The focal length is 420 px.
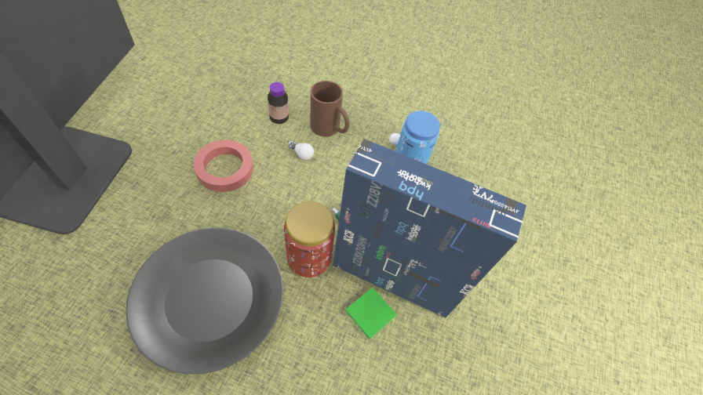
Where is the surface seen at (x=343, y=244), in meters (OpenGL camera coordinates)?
(-0.013, -0.075, -0.685)

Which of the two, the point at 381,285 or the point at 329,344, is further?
the point at 381,285

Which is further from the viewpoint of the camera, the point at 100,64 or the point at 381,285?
the point at 100,64

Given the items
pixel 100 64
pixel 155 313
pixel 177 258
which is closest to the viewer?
pixel 155 313

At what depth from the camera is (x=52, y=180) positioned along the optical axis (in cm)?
77.6

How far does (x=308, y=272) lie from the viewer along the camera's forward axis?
0.729 meters

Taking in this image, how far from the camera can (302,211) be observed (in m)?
0.669

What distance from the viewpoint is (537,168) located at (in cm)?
94.1

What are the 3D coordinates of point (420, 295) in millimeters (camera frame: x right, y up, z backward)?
(115, -165, -712)

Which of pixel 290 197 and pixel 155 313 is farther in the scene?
pixel 290 197

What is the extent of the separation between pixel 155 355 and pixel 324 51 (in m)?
0.792

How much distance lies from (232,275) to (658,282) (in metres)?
0.801

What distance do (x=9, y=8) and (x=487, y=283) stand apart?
0.879 metres

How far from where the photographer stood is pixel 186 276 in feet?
2.401

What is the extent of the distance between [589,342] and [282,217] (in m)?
0.594

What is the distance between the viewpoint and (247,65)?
3.388 ft

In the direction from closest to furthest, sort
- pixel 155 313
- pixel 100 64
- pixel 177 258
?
pixel 155 313 → pixel 177 258 → pixel 100 64

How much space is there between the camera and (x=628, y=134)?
40.35 inches

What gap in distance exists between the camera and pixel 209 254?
2.474 ft

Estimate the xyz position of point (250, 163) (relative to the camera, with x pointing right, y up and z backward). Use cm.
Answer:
(-20.2, 6.8, -84.7)

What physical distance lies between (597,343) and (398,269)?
387 mm

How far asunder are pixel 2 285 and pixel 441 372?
0.734 metres

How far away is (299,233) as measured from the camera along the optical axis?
64.7 centimetres
